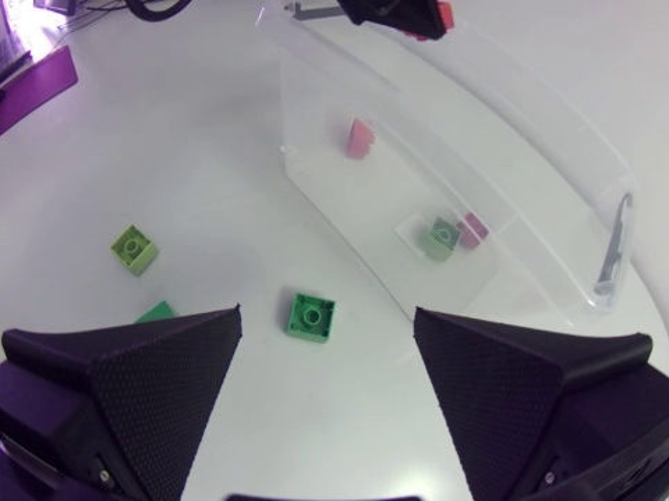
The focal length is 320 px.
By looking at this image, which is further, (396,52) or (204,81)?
(204,81)

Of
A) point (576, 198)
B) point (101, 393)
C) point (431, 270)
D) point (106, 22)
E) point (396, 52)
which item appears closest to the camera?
point (101, 393)

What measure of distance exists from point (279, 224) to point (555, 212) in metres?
0.394

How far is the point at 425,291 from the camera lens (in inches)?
10.72

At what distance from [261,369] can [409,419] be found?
12.8 cm

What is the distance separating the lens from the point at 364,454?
21.4cm

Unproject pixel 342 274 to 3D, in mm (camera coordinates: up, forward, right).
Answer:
(-22, 282, 7)

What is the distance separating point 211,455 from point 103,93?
48.8 cm

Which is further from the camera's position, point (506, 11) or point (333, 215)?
point (506, 11)

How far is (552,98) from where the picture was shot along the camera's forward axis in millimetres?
201

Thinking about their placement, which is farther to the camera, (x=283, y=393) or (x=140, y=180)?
(x=140, y=180)

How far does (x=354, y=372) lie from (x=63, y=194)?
363 mm

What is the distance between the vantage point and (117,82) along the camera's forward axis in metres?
0.354

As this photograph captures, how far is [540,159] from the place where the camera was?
44.1 centimetres

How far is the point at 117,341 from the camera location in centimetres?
5.2

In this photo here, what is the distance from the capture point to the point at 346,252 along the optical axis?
0.963 feet

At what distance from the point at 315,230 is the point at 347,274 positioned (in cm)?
5.3

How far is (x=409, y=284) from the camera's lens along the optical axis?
281 mm

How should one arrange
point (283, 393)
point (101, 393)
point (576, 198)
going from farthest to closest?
point (576, 198) > point (283, 393) > point (101, 393)

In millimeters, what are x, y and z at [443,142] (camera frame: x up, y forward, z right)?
(47, 128, 48)

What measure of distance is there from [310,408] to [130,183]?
0.284 meters

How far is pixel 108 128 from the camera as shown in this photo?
311 millimetres

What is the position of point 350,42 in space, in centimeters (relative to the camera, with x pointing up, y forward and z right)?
(19.3, 24.9, 1.5)
